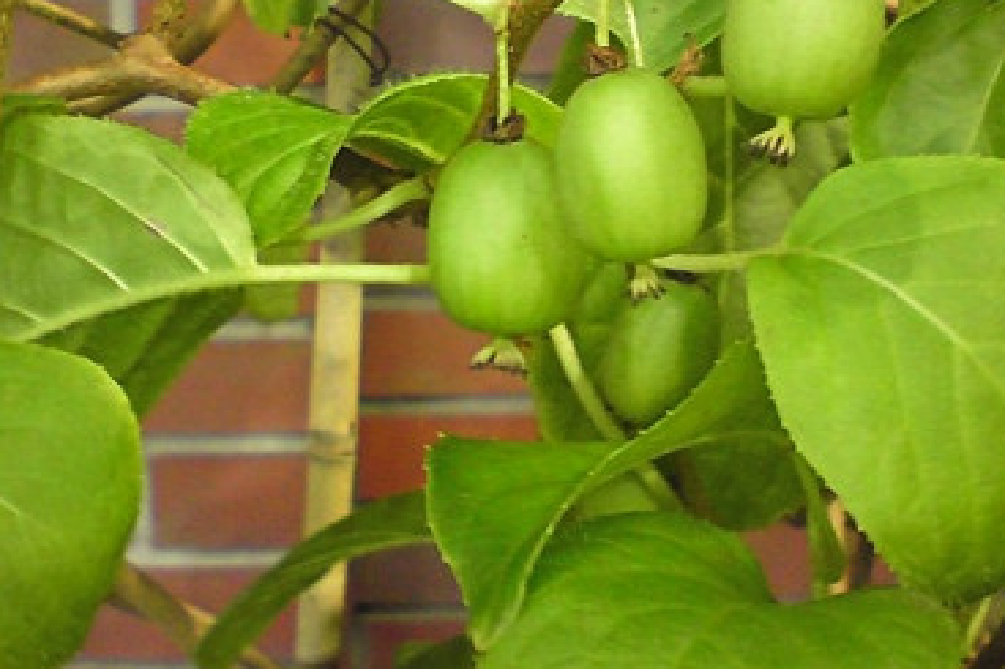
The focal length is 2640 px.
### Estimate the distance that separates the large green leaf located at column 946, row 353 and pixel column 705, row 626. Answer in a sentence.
The 3D distance between the large green leaf located at column 946, row 353 and pixel column 705, row 626 comes to 54 mm.

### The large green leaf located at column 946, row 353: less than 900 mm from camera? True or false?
true

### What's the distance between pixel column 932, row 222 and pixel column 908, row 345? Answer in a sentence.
Measured in 3D, the distance from pixel column 932, row 222 to pixel column 908, row 345 is 21 mm.

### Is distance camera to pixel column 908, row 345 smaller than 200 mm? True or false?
false

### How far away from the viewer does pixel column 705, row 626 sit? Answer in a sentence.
The distance from the camera to pixel column 705, row 626 is 388 mm.

